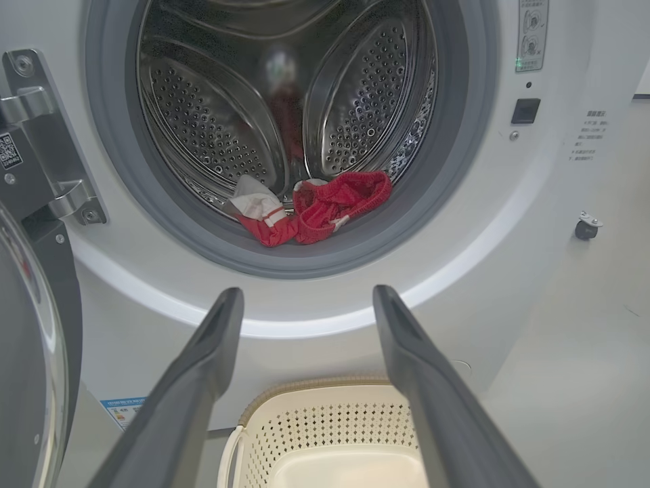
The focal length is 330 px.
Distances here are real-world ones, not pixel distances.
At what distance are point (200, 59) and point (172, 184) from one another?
32.2 cm

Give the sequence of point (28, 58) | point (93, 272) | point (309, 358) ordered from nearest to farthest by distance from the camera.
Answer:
point (28, 58) → point (93, 272) → point (309, 358)

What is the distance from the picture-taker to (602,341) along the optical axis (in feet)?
2.559

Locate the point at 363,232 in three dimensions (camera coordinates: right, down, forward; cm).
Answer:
(3.9, -1.1, 34.5)

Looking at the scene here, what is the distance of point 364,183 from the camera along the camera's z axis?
0.379 metres

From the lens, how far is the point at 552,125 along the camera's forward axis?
0.975ft

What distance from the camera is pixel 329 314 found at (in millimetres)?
394

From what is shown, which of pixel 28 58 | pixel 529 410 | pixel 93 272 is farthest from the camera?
pixel 529 410

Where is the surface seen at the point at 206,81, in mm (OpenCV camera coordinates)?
(-191, -263, 532)

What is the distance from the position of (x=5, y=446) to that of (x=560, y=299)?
1.081 m

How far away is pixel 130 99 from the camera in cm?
25.0

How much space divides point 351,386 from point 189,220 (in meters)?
0.296

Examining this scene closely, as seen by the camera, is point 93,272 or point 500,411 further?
point 500,411

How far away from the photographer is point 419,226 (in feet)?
1.136

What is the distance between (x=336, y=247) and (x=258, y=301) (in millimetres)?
109

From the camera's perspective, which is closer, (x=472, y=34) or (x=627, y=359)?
(x=472, y=34)

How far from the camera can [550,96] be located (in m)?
0.285

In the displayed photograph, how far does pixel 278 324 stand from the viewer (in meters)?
0.387

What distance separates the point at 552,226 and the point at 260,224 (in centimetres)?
30.6

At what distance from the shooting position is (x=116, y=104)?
242 mm

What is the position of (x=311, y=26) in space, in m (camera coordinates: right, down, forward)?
(-0.019, -0.315, 0.486)

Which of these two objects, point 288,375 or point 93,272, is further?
point 288,375

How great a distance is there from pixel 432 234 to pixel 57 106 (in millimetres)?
347
